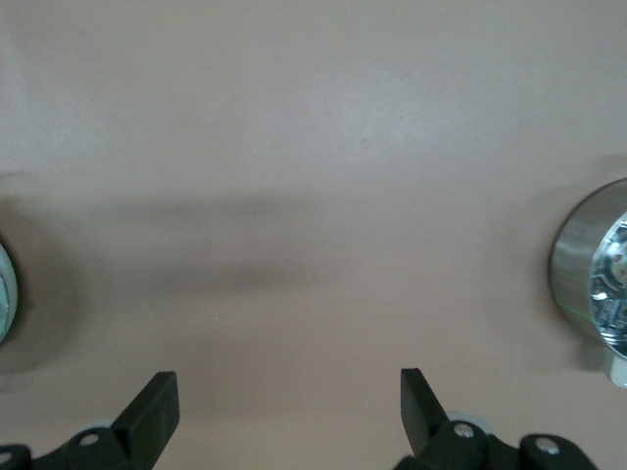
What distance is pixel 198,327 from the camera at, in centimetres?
Approximately 53.5 centimetres
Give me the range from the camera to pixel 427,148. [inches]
Approximately 19.1 inches
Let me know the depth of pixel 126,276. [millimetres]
Approximately 520 millimetres
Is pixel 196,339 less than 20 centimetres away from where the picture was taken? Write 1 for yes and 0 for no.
0
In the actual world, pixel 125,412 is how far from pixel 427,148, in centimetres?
Approximately 45.2 centimetres
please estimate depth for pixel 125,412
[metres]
Approximately 0.117 metres
